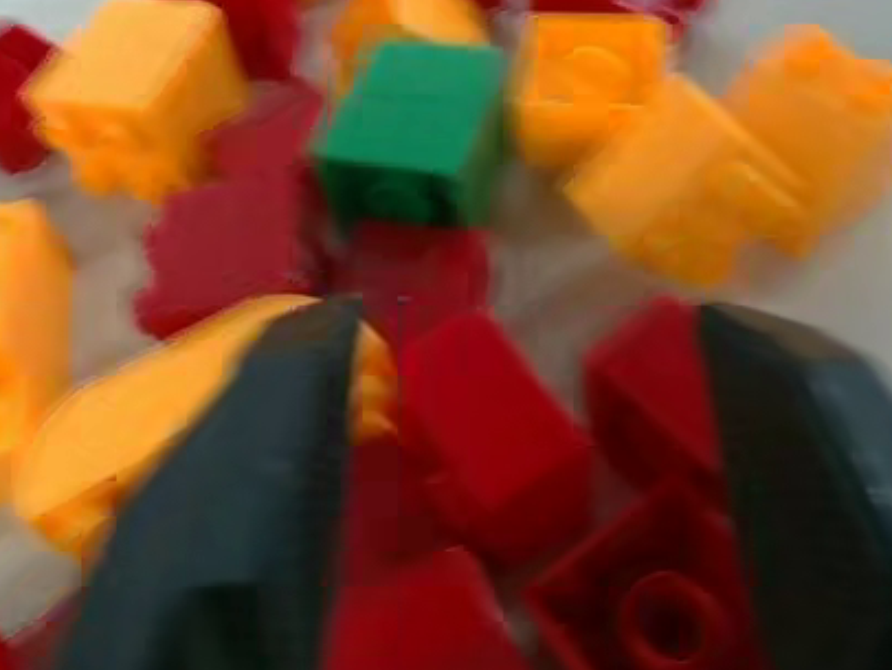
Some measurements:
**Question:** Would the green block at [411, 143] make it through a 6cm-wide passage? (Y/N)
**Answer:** Y

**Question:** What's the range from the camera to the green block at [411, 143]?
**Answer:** About 160mm

